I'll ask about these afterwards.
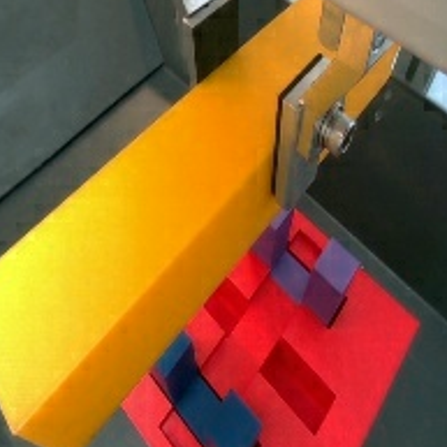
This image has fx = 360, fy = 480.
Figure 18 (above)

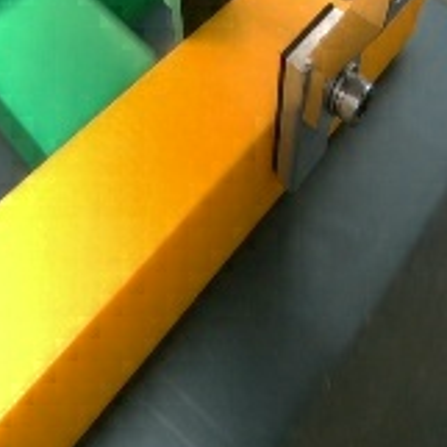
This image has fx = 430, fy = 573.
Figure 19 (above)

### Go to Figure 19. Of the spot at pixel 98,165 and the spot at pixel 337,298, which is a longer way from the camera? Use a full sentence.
When the spot at pixel 98,165 and the spot at pixel 337,298 are compared by camera distance, the farther is the spot at pixel 337,298.

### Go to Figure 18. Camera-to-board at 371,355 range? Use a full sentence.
The camera is separated from the board at 371,355 by 33.1 cm.

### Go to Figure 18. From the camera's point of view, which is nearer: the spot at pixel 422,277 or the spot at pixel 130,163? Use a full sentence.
Measured from the camera, the closer of the spot at pixel 422,277 and the spot at pixel 130,163 is the spot at pixel 130,163.

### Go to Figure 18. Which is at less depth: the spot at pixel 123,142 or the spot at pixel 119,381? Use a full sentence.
In the depth comparison of the spot at pixel 123,142 and the spot at pixel 119,381, the closer one is the spot at pixel 119,381.

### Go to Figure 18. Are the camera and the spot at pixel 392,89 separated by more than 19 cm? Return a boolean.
true

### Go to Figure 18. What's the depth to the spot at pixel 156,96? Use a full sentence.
The estimated depth of the spot at pixel 156,96 from the camera is 54.7 cm.

